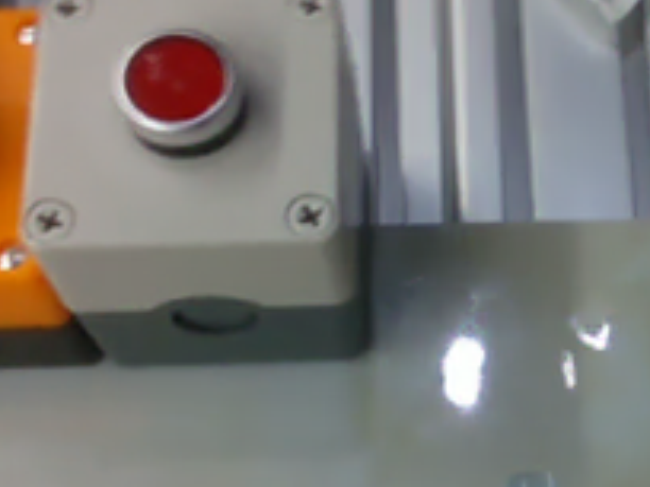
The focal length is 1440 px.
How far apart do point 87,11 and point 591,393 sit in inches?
6.69

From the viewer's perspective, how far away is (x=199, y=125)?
0.35 metres

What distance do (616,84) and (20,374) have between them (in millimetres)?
198

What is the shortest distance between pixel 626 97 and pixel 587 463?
0.398 ft

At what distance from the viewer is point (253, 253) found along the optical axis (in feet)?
1.15

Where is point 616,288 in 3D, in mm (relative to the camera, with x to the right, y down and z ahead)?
(86, 13, 419)

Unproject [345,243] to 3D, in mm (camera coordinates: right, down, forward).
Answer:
(5, 0, 356)

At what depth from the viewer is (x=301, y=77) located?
0.36 metres

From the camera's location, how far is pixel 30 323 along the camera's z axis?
39.3 centimetres

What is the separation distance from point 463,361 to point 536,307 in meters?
0.03

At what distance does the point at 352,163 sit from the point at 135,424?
99mm

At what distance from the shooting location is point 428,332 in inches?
16.49

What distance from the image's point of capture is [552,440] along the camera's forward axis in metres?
0.40

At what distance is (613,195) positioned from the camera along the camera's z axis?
17.08 inches

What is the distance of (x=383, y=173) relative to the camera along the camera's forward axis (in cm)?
44.5

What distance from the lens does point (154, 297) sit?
1.226ft

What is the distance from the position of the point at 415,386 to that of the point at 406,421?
11mm

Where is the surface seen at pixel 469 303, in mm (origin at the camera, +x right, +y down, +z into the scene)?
(42, 18, 421)
